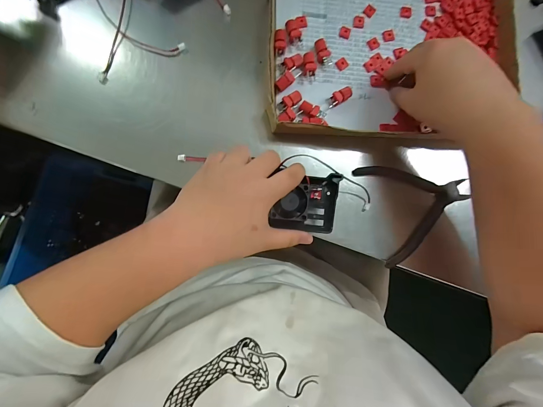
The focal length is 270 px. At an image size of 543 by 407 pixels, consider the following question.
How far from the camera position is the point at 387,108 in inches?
13.56

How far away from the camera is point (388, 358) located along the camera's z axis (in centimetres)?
26.3

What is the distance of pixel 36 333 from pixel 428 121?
410 millimetres

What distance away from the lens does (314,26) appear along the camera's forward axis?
1.118ft

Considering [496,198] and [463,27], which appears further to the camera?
[463,27]

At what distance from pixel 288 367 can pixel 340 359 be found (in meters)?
0.053

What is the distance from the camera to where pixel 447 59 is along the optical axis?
0.846ft

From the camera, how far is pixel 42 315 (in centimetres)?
21.4

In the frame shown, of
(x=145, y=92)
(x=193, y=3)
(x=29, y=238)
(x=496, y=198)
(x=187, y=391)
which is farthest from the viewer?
(x=29, y=238)

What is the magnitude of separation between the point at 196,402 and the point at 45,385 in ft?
0.447

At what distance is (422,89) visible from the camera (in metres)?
0.280

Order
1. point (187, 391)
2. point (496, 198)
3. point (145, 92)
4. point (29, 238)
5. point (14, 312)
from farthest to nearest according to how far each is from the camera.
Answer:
point (29, 238) > point (145, 92) > point (496, 198) > point (14, 312) > point (187, 391)

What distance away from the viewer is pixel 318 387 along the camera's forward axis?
226mm

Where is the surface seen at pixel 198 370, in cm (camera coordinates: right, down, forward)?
(-5.7, 13.0, 20.7)

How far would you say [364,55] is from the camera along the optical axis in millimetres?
346

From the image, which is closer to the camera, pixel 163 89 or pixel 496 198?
pixel 496 198

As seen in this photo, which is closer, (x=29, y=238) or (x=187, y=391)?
(x=187, y=391)

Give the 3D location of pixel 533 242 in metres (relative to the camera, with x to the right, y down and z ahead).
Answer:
(0.248, 0.037, 0.253)

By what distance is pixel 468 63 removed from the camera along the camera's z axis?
24.8 centimetres

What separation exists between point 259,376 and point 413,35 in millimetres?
440

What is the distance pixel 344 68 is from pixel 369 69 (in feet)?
0.110

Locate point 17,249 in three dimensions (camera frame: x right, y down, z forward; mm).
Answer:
(-697, 126, 734)

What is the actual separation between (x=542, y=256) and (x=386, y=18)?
33.0cm
